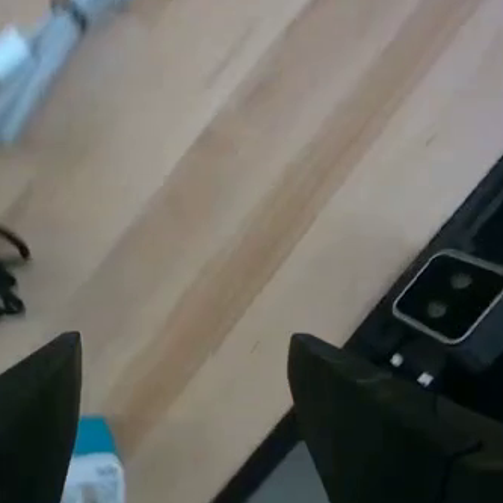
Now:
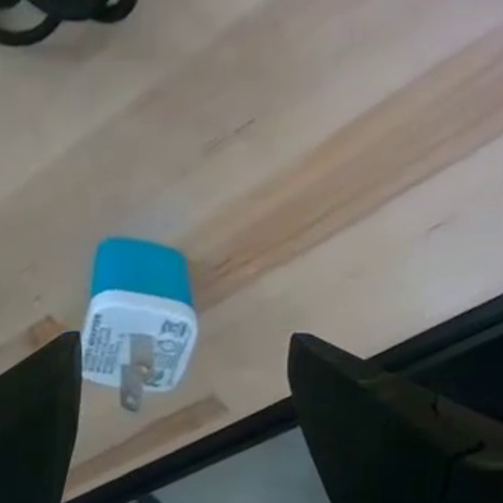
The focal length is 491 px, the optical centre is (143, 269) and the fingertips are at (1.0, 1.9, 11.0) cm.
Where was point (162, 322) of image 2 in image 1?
[95, 470]
